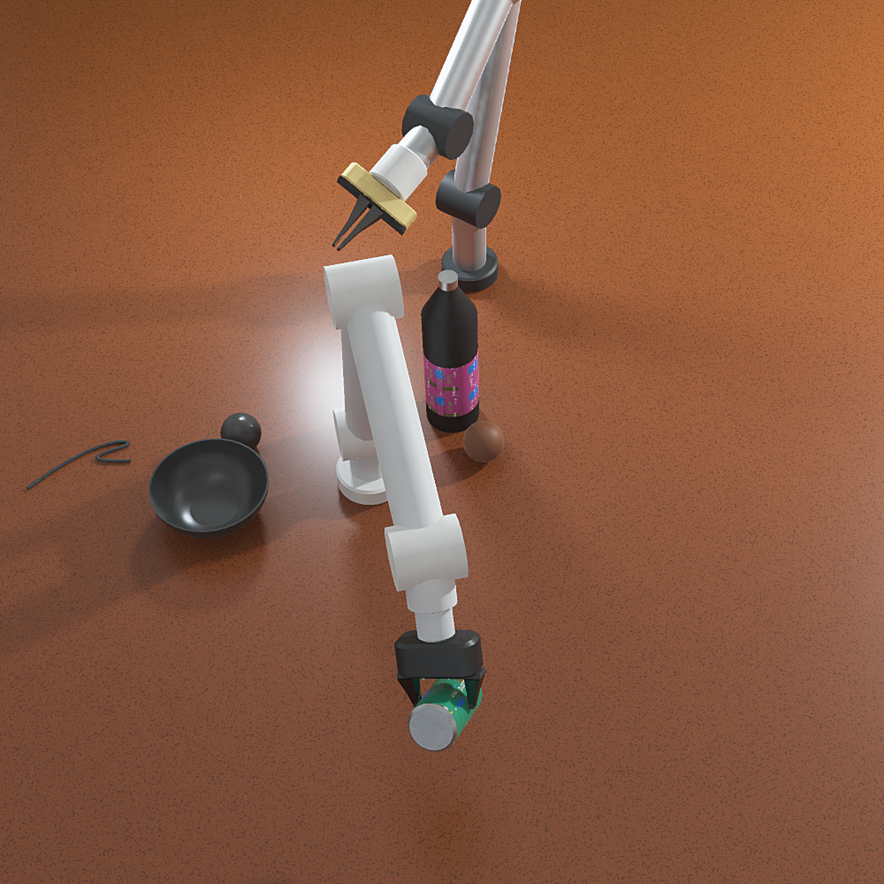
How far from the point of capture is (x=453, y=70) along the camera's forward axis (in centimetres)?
241.1

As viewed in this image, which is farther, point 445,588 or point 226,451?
point 226,451

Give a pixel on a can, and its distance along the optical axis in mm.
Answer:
(440, 715), 1951 mm

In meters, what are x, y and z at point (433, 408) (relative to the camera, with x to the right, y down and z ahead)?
(-0.014, -0.054, 2.537)

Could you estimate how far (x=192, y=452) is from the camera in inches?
98.08

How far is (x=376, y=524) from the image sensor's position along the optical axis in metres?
2.44

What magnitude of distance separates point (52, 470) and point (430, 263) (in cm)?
77.7

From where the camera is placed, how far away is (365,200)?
7.805 ft

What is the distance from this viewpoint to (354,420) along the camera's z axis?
7.598 ft

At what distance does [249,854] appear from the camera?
208.8 centimetres

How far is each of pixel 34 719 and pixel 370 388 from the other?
0.72 meters

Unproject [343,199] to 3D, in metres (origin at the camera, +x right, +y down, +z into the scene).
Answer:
(-0.187, -0.461, 2.954)

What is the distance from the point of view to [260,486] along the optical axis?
246.4cm

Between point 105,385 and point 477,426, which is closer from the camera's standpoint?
point 477,426

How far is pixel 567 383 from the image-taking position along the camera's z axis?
262.9cm

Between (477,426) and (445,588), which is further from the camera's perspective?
(477,426)

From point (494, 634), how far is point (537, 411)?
0.45 metres

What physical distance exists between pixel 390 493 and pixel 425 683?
40.8 cm
